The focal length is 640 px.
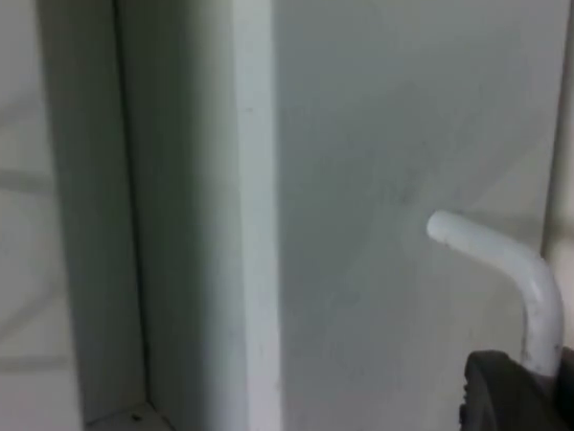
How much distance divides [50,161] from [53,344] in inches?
2.52

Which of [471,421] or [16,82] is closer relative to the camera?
[471,421]

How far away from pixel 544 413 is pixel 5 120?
16.5 centimetres

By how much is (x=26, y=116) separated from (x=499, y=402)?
0.510 feet

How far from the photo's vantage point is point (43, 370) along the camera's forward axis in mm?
221

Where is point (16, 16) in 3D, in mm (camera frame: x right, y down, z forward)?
(-79, -58, 188)

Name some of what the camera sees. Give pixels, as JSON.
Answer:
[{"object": "white handle", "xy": [523, 265]}]

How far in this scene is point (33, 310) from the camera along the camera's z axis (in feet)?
0.698

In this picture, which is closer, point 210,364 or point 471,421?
point 471,421

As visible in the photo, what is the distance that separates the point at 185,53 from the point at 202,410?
16.2cm

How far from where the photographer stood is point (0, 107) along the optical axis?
19.2 cm

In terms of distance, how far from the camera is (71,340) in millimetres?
224

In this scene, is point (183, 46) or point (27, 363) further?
point (183, 46)

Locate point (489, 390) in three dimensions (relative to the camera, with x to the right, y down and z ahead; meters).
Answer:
(0.039, 0.033, 0.123)

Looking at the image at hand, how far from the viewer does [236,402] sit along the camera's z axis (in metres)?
0.263

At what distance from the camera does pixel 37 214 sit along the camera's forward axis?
8.07 inches

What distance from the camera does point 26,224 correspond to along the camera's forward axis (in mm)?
204

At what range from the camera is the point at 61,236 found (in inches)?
8.36
